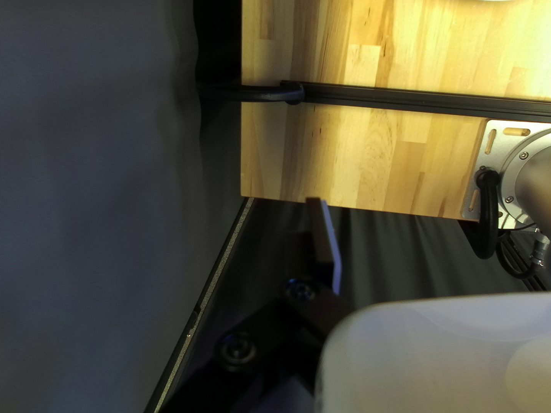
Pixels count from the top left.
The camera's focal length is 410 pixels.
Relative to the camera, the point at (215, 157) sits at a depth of 701 millimeters.
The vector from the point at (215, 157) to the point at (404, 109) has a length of 344 millimeters.
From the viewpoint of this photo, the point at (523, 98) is 450 millimeters away.
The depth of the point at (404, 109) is 464 millimeters.
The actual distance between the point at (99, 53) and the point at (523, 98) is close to 441 millimeters.
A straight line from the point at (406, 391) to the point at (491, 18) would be 465 millimeters long.
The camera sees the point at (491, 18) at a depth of 421 millimeters.
